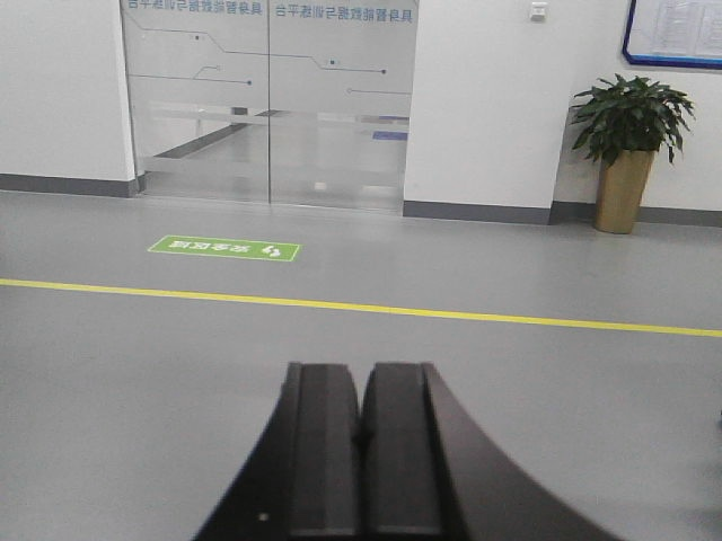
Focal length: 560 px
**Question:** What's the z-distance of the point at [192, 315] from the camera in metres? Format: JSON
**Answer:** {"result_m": 2.18}

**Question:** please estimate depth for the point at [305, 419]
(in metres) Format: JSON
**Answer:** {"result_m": 0.10}

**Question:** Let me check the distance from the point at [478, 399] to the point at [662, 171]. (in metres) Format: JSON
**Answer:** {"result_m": 2.72}

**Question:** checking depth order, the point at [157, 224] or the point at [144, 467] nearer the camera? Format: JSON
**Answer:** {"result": "point at [144, 467]"}

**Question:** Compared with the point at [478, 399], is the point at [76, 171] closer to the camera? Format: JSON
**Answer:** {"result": false}

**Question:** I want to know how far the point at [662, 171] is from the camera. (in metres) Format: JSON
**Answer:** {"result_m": 3.70}

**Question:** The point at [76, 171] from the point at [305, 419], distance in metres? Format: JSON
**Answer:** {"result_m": 4.10}

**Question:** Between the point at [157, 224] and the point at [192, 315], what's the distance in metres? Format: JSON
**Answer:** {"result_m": 1.26}

